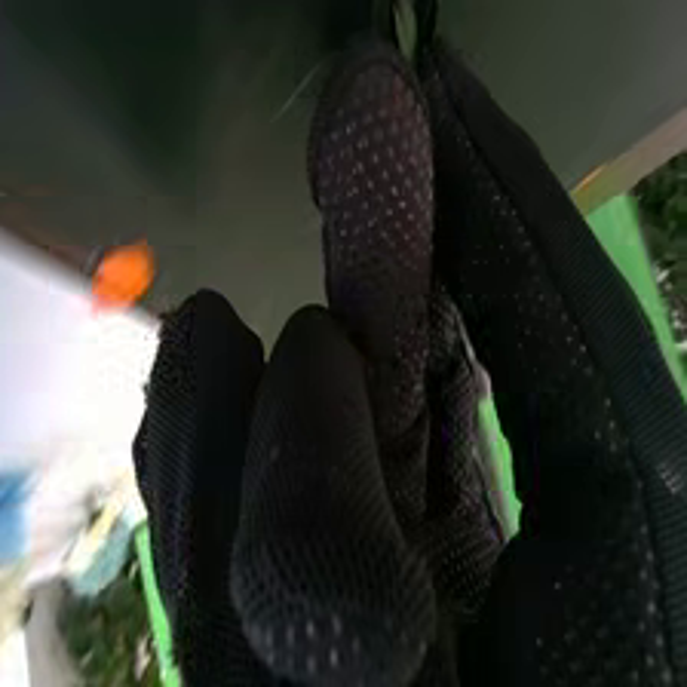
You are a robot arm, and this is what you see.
Depth reading at pixel (53, 265)? (in m) Answer: 0.096m
Tell me: pixel (105, 550) or pixel (41, 32), which is nearer the camera? Answer: pixel (41, 32)
Say which is more distant from the camera: pixel (292, 99) or pixel (90, 44). Answer: pixel (292, 99)
